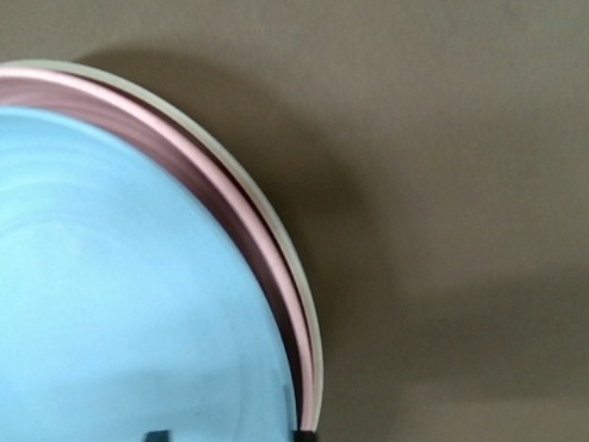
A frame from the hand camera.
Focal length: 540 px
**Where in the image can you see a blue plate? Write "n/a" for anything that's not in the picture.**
(37, 345)

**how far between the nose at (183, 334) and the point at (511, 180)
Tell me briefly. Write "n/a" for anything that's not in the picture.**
n/a

